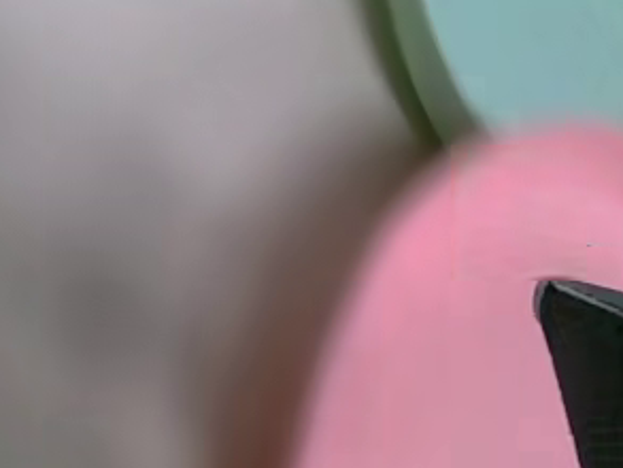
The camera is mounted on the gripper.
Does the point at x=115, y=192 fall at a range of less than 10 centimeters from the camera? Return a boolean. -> false
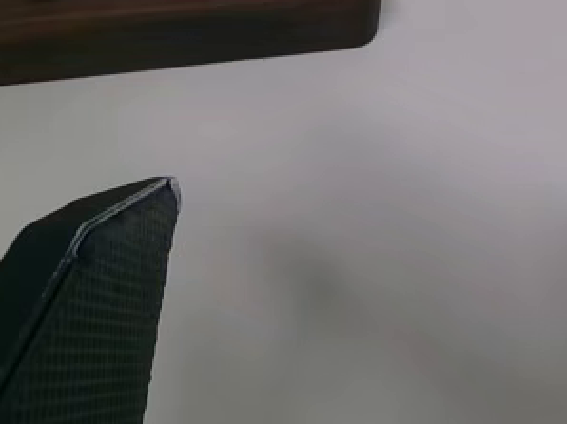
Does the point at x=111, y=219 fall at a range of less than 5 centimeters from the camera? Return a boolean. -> false
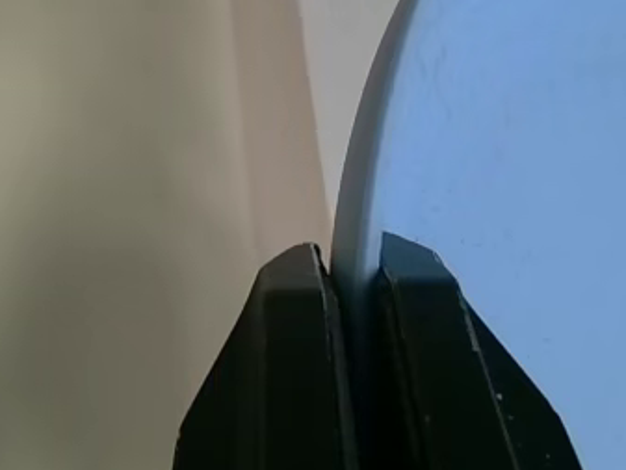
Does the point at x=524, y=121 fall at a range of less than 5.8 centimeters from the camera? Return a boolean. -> false
